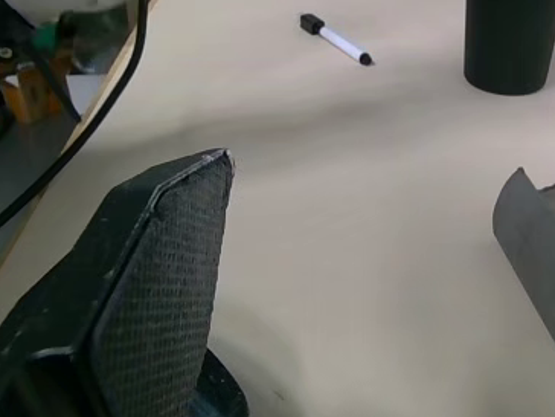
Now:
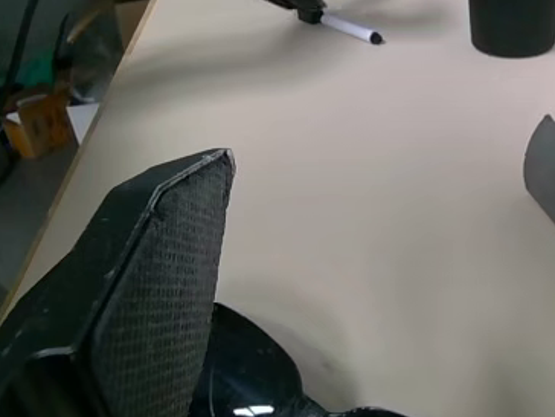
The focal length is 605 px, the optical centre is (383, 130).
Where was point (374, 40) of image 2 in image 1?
[364, 61]
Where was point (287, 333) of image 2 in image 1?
[244, 358]
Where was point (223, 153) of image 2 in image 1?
on the gripper
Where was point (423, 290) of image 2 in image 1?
[379, 328]
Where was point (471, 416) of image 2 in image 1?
out of view
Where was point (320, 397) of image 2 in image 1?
out of view
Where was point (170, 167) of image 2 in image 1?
on the gripper
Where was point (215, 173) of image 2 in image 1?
on the gripper
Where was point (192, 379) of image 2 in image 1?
on the gripper
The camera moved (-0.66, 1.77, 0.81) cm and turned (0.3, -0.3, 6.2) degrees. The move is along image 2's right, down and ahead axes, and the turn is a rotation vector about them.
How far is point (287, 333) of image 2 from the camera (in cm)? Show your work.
Match in image 1: (244, 358)
Lens distortion: small
Without the rotation = (244, 358) rotated by (-0.3, 0.3, -6.2) degrees = (273, 375)
Shift in y = 375 − 333 = 42 px
Pixels from centre = 375 − 130 = 245 px
Depth = (focal length × move down − pixels from centre × move ahead) ÷ shift = (605 × 1.77 − 245 × 0.81) ÷ 42 = (1070.85 − 198.45) ÷ 42 = 872.4 ÷ 42 = 20.8 cm
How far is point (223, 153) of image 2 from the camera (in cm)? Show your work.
Match in image 1: it moves with the camera, so can't triangulate
Depth ≈ 9.9 cm
